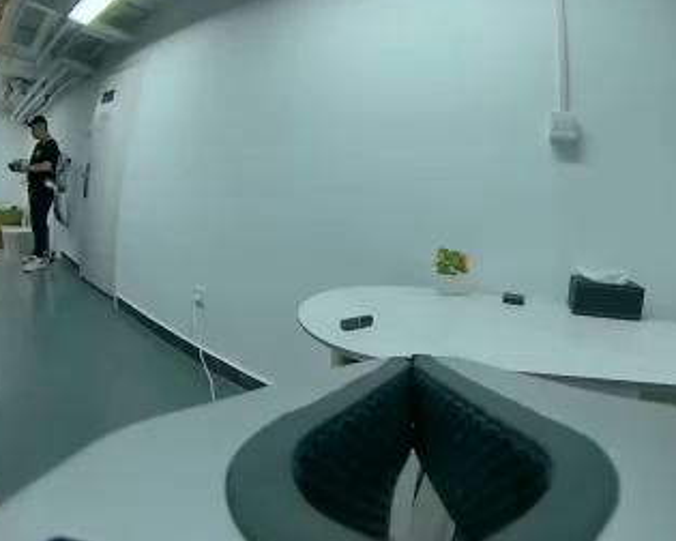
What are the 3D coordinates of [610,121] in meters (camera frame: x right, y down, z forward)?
(0.868, -0.459, 0.729)

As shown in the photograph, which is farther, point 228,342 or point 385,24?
point 228,342

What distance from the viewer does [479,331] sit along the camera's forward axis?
691 mm

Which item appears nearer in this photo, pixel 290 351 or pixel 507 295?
pixel 507 295

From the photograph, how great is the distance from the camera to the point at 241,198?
1.697 metres

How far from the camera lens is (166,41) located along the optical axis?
7.340 feet

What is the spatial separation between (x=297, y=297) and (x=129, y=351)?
1.404 m

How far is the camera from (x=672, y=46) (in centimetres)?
54.5

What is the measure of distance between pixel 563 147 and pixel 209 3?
101.48 inches

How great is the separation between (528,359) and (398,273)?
2.331 ft

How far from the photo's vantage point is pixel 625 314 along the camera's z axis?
702 mm

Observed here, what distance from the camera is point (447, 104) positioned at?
3.402ft

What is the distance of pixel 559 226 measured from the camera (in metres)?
0.877

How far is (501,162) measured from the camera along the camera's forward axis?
37.67 inches

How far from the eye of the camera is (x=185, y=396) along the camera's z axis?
68.57 inches

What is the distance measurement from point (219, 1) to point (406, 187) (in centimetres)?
204.9

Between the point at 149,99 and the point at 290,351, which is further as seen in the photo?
the point at 149,99

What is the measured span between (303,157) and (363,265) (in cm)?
57.4

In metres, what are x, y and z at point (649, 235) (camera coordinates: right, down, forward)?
(0.950, -0.069, 0.713)

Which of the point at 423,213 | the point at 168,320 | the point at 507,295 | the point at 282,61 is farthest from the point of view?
the point at 168,320

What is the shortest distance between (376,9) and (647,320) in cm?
161.2

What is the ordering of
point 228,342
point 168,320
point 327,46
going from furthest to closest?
point 168,320
point 228,342
point 327,46

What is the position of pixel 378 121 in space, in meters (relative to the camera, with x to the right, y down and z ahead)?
(0.149, -0.599, 1.204)
